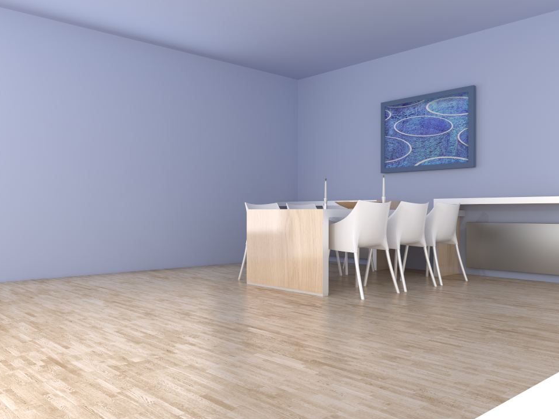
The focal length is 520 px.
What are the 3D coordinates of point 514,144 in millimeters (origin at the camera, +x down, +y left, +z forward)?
(-677, -2466, 5389)

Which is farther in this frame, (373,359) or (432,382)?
(373,359)

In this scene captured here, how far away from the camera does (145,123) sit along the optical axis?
612 centimetres

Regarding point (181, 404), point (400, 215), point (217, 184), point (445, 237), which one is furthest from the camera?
point (217, 184)

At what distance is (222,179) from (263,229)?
7.40 feet

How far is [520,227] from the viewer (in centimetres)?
526

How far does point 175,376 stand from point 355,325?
1336mm

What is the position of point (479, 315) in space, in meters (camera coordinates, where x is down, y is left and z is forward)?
(0.71, -1.35, 3.45)

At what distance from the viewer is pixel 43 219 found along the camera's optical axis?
5.36 m

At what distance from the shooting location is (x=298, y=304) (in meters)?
3.87

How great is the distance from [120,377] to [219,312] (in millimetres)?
1421

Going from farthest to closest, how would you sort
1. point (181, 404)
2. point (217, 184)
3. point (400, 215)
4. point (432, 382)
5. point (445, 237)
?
point (217, 184)
point (445, 237)
point (400, 215)
point (432, 382)
point (181, 404)

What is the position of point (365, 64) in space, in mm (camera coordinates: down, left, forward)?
(-1929, -1139, 6867)

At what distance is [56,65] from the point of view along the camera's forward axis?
17.9 ft

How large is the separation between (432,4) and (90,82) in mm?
3667

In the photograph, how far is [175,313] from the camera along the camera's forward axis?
3514mm

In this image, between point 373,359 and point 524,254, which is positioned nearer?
point 373,359

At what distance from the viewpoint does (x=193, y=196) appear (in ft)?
21.5

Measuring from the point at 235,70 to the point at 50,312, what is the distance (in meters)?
4.45

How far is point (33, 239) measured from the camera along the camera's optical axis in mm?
5286

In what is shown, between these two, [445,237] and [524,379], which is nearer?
[524,379]

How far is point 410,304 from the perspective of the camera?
3845 millimetres

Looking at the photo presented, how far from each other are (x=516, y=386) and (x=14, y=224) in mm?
4791
